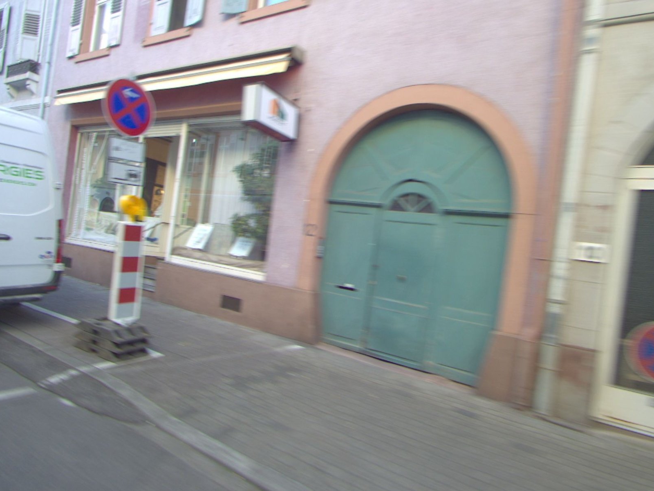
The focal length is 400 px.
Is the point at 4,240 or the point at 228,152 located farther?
the point at 228,152

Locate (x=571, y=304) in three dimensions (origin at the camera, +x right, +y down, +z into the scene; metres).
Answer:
(2.56, 0.59, 4.20)

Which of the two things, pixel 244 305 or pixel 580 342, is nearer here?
pixel 580 342

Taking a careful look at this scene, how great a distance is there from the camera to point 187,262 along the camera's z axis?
24.8ft

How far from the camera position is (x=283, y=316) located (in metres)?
6.01

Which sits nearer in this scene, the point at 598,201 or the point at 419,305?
the point at 598,201

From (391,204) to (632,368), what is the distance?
3.21 m

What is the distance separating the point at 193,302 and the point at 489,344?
4888 millimetres

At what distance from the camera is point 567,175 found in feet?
14.2

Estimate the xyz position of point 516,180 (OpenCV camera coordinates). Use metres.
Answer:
(2.17, -0.72, 4.65)

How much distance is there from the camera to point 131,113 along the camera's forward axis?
4433 mm

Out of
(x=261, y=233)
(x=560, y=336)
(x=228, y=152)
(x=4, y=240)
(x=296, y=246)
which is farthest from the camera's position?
(x=228, y=152)

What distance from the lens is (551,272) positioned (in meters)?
4.29

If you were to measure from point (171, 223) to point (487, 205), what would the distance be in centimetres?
698

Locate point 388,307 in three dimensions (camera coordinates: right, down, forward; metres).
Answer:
(0.84, 0.81, 5.47)

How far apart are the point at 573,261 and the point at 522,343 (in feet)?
3.22

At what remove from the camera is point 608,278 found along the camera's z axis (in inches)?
166

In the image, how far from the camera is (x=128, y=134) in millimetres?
4428

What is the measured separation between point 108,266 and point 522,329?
25.8 ft

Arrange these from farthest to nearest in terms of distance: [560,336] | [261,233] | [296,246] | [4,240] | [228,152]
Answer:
[228,152], [261,233], [296,246], [4,240], [560,336]

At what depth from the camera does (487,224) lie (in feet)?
16.0

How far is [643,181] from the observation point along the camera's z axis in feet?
13.7

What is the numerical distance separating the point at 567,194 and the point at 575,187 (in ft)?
0.40
